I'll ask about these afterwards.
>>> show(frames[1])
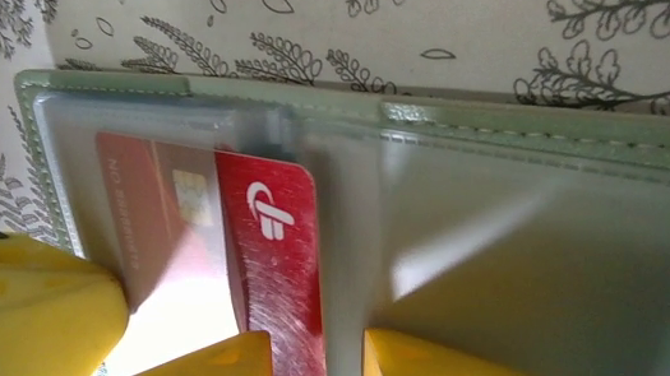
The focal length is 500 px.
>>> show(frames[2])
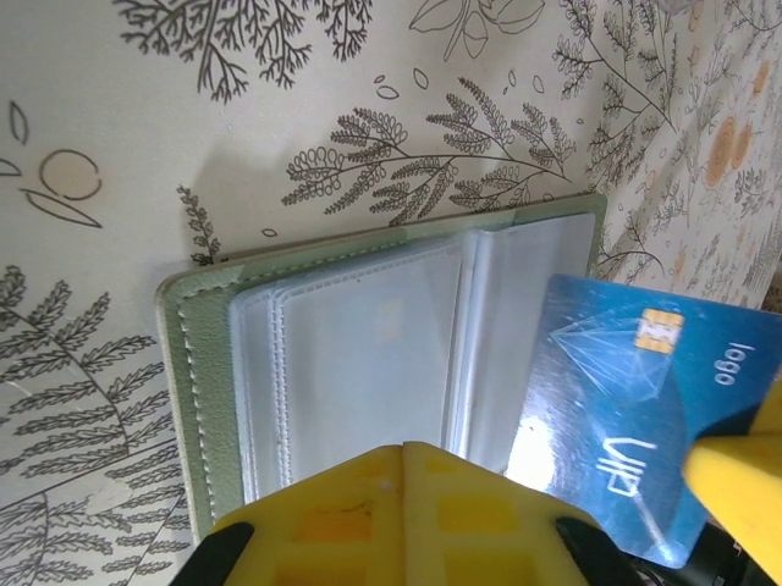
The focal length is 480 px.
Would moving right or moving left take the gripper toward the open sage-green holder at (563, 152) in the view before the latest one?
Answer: right
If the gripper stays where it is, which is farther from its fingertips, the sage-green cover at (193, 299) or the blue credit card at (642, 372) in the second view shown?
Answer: the blue credit card
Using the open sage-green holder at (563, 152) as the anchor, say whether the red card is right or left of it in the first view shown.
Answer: left
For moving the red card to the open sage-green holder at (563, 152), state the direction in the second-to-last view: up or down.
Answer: up
